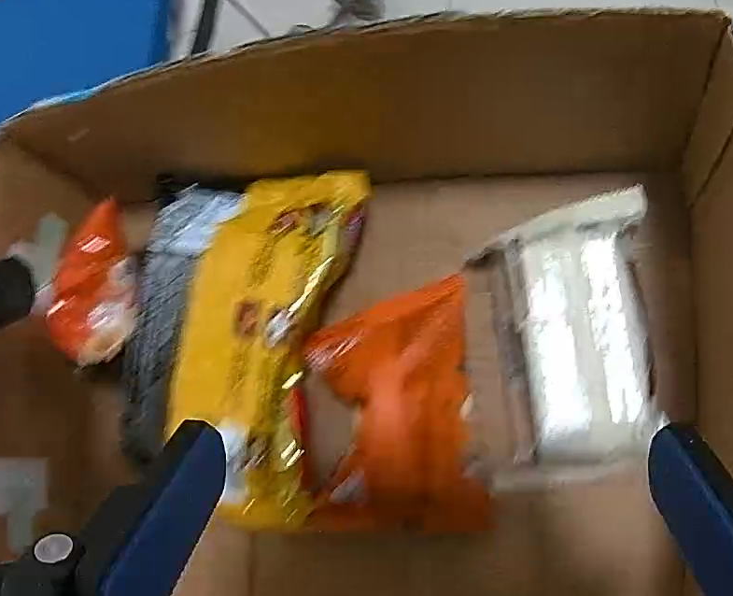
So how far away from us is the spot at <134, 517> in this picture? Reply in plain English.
3.2 inches or so.

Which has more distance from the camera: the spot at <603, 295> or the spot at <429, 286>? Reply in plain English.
The spot at <429, 286> is more distant.

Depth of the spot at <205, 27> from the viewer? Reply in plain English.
Maybe 33.1 inches.

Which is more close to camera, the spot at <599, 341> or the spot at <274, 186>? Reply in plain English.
The spot at <599, 341>, by the look of it.

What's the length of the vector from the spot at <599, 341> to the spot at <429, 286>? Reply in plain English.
Just about 2.8 inches.

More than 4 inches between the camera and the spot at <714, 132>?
Yes

